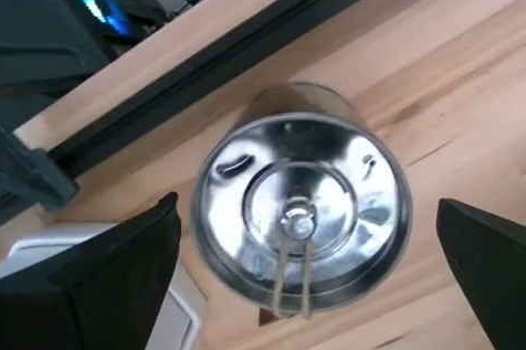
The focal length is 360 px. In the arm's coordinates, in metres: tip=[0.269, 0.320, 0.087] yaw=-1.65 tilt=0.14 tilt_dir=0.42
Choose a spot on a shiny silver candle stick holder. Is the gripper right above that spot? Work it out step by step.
Shiny silver candle stick holder: at (301, 213)
Where the gripper would land: (314, 210)
Gap right in the image ≈ -0.004 m
Gap up in the image ≈ -0.001 m
Image right, in the arm's axes = (cos(yaw), sin(yaw)) = (cos(-1.65), sin(-1.65)) = (-0.079, -0.997)
Image up, in the arm's axes = (-sin(yaw), cos(yaw)) = (0.997, -0.079)
Move = gap right × image right + gap up × image up = -0.004 × (-0.079, -0.997) + (-0.001) × (0.997, -0.079) = (-0.001, 0.004) m
Goal = tip + move = (0.269, 0.320) + (-0.001, 0.004) = (0.268, 0.324) m
Distance to move = √((-0.001)² + 0.004²) = 0.004 m
Lined up (within 0.02 m)? 0.004 < 0.02, so yes
